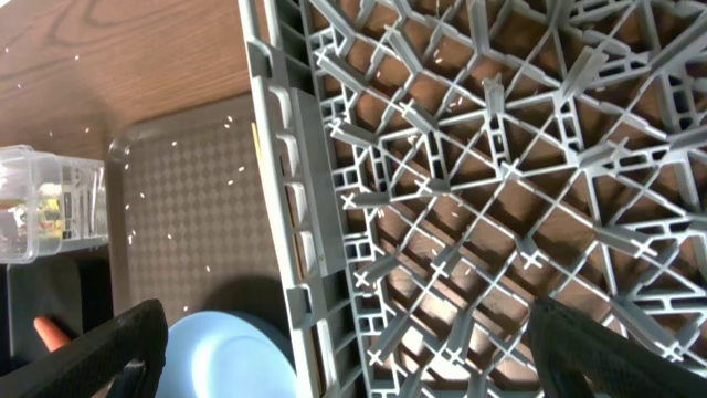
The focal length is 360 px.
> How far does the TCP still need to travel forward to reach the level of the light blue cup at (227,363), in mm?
212 mm
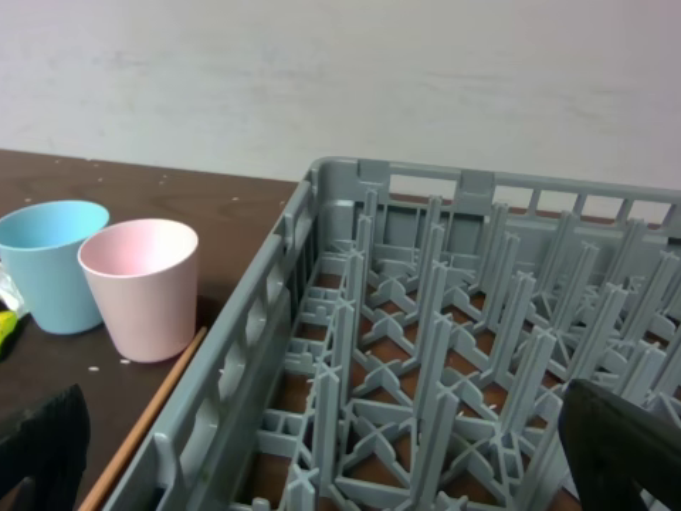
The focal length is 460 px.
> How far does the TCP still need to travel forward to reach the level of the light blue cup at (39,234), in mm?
248 mm
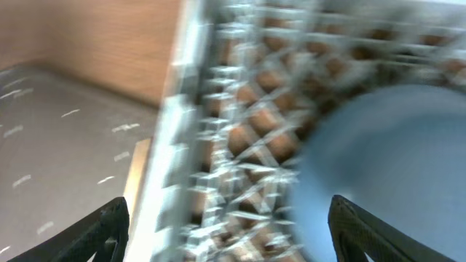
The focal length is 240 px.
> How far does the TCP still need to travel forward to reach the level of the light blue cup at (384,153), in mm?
74 mm
